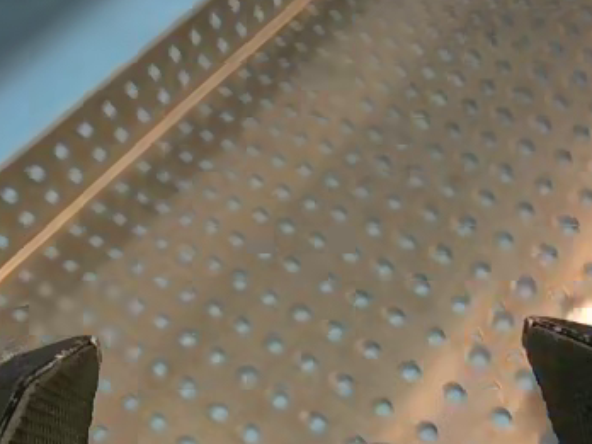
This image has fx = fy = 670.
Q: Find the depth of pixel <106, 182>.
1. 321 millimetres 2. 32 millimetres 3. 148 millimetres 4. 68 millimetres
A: 1. 321 millimetres
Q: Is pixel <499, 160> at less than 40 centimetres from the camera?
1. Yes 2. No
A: 1. Yes
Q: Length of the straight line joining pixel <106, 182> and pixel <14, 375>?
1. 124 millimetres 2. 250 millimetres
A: 2. 250 millimetres
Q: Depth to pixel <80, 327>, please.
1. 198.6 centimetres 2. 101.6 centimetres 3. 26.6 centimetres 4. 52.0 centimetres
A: 3. 26.6 centimetres
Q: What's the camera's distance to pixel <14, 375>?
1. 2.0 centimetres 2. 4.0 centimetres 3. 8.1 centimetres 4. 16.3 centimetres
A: 3. 8.1 centimetres
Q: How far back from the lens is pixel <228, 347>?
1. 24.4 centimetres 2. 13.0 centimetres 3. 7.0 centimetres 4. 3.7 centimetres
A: 1. 24.4 centimetres
